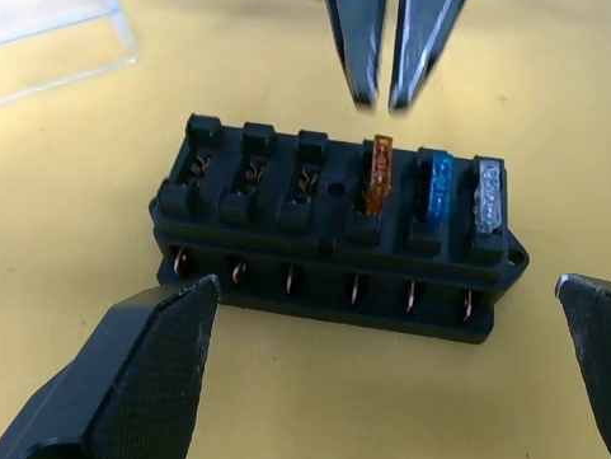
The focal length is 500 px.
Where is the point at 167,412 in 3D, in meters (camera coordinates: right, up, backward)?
(-0.021, -0.028, -0.076)

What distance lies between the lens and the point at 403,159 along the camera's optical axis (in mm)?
138

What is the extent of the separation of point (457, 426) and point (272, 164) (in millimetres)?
84

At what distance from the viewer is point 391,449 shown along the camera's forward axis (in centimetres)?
11.9

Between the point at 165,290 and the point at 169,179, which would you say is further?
the point at 169,179

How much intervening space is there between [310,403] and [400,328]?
0.104 feet

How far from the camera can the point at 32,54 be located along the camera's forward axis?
196 millimetres

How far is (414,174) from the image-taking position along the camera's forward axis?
5.32 inches

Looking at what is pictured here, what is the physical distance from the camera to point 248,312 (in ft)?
0.47

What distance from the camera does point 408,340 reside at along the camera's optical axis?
137mm

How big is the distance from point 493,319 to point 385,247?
38 millimetres

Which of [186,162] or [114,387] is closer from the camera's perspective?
[114,387]

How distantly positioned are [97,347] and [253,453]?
0.07 m

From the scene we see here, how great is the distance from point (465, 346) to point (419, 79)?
7.9 centimetres

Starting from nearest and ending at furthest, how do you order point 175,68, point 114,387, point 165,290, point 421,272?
point 114,387
point 165,290
point 421,272
point 175,68

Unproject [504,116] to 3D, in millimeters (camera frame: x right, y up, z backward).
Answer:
(73, 41, -179)

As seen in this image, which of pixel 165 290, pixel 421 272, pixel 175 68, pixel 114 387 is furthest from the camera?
pixel 175 68

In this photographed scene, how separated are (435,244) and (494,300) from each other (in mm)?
26

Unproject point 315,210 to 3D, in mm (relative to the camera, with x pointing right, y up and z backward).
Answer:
(3, 5, -130)

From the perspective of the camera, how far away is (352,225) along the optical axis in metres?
0.12

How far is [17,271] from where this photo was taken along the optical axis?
0.15m

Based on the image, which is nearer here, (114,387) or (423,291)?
(114,387)

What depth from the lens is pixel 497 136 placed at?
173 millimetres
